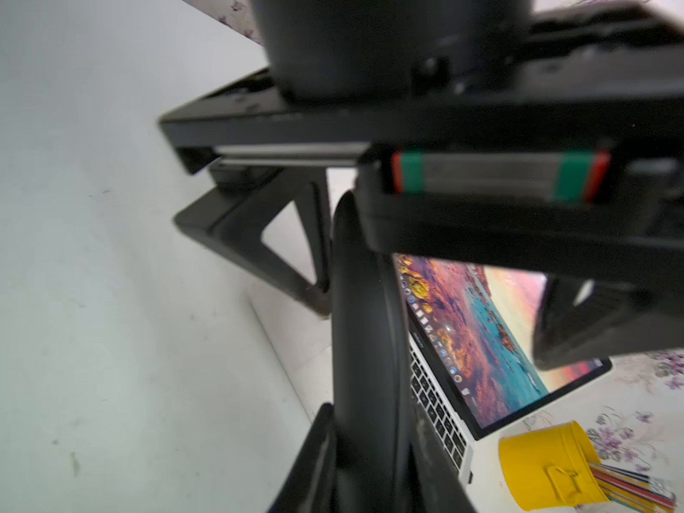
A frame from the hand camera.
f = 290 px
Which of point (463, 403) and point (371, 450) is at the front, depth-wise?
a. point (371, 450)
b. point (463, 403)
a
What's the depth to point (483, 481)?
a. 15 inches
b. 8 inches
a
Distance from point (371, 450) to point (463, 403)?
a. 10 inches
b. 6 inches
c. 16 inches
c
Estimate the true distance between point (358, 443) and point (483, 481).
a. 17 inches
b. 46 inches
c. 28 inches
a
For this image, determine the depth of point (441, 331).
a. 5 inches
b. 9 inches
c. 16 inches
d. 3 inches
c
What's the camera depth reading for point (152, 341)?
a. 8 inches
b. 4 inches
c. 2 inches
d. 17 inches
a
Compared with point (358, 443), is point (661, 461) farther from the camera?
a. Yes
b. No
a
